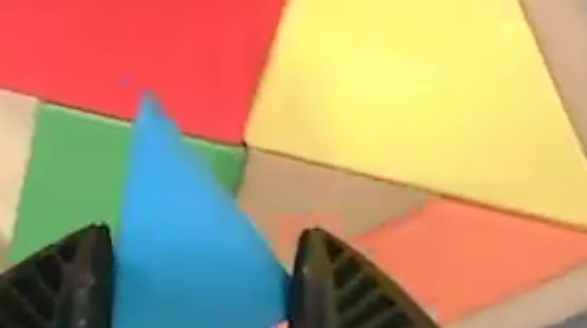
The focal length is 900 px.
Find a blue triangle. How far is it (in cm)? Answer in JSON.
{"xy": [203, 285], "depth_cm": 12.2}
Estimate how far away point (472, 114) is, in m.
0.15
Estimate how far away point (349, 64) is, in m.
0.15
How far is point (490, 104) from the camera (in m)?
0.15
